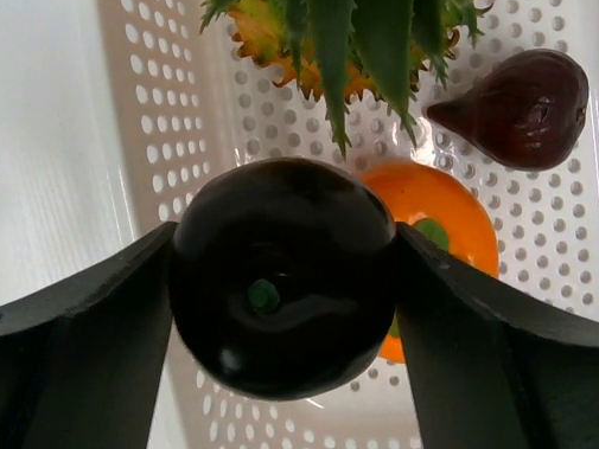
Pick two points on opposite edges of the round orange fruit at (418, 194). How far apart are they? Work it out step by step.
Real size ≈ 5.7 cm
Edge pixels: (375, 168), (496, 242)
Apparent size = √((496 - 375)² + (242 - 168)²) = 142 px
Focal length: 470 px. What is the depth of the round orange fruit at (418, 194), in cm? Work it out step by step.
Distance from the camera = focal length × real size / apparent size = 470 × 5.7 / 142 = 18.9 cm
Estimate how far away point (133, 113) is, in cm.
16.9
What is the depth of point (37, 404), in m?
0.066
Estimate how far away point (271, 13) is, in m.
0.142
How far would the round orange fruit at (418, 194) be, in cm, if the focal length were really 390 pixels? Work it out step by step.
Distance from the camera = focal length × real size / apparent size = 390 × 5.7 / 142 = 15.7 cm
